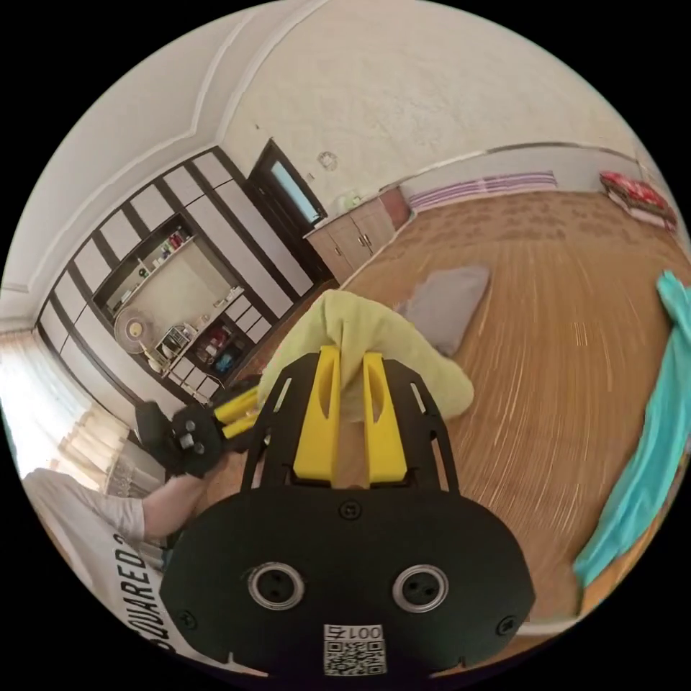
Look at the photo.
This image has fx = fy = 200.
Input: What's the range from the camera to the point at (283, 176) in m? Round it.
Output: about 2.3 m
Input: closest to cam between the point at (508, 245) and the point at (311, 237)?
Output: the point at (508, 245)
Input: Give me the depth of the point at (462, 188). Report lengths in m. Round it.
Output: about 1.2 m
Input: Please tell me whether the point at (448, 212) or the point at (239, 270) is farther from the camera.
Output: the point at (239, 270)
Input: Report the depth value at the point at (201, 226). Report lengths in m. Round it.
Output: about 2.2 m
